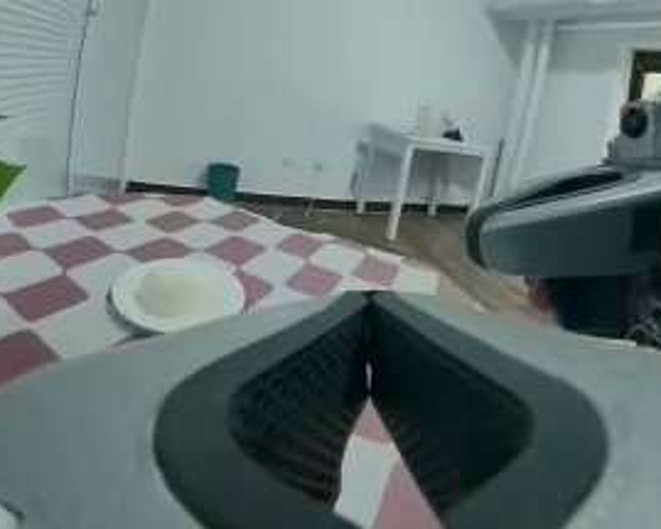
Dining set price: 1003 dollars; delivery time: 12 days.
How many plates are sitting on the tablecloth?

There is one plate on the tablecloth.

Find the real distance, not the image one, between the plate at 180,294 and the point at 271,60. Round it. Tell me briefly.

Best guess: 221 cm.

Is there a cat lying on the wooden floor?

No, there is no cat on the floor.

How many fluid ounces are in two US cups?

Two US cups hold 16 US fluid ounces.

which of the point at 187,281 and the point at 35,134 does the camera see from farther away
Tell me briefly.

The farther one is the point at 35,134.

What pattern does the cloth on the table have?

A red and white check

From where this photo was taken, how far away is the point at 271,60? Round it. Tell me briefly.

Approximately 216 cm.

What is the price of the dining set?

1003 dollars

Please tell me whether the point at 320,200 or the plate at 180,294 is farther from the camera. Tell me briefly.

That would be the point at 320,200.

